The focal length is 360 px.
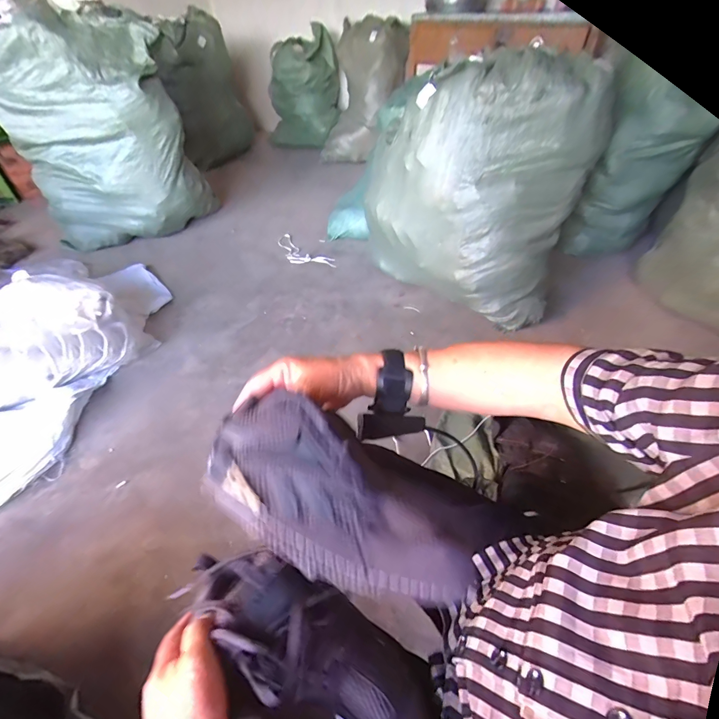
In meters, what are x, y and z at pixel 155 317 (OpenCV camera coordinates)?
(-0.795, -0.164, 1.418)

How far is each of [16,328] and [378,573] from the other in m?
1.35

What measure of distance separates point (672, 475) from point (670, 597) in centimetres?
8.1

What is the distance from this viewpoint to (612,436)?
0.29 meters

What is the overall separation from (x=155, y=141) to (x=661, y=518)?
6.772ft

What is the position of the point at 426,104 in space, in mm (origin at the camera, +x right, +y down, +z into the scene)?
(205, -782, 1117)

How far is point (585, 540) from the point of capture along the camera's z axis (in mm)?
259

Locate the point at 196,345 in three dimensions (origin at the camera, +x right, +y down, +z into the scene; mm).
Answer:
(-588, -51, 1315)

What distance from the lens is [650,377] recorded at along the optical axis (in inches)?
10.39

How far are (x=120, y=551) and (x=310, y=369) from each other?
76.4 cm

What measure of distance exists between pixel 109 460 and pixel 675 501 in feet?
3.84

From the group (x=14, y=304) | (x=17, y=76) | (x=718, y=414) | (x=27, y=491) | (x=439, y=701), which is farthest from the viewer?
(x=17, y=76)

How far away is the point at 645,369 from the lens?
10.76 inches

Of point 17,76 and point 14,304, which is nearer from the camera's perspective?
point 14,304

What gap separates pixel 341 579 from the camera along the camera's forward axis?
8.98 inches

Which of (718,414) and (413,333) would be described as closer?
(718,414)

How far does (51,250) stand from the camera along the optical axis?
1.90 metres

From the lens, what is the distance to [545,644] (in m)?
0.23

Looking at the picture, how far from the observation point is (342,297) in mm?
1673

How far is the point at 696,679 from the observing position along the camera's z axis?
0.17 meters

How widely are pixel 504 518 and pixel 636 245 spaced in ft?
6.99

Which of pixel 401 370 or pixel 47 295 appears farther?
pixel 47 295

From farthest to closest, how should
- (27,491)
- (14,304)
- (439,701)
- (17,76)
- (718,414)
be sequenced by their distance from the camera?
(17,76) > (14,304) > (27,491) > (439,701) > (718,414)
